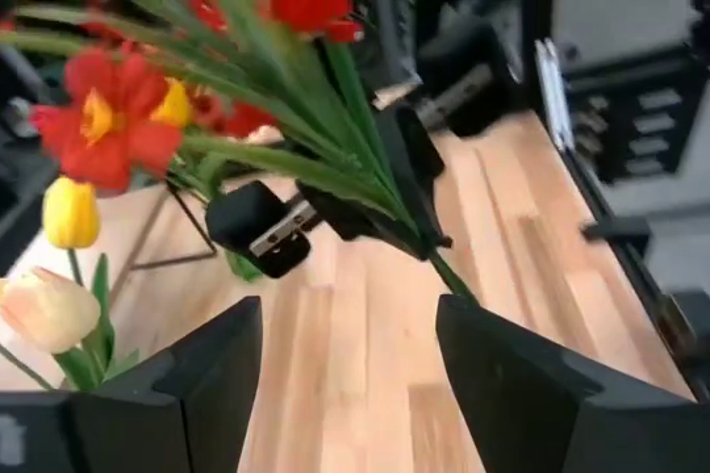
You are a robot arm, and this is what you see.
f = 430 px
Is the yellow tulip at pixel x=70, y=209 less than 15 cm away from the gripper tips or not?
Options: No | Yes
No
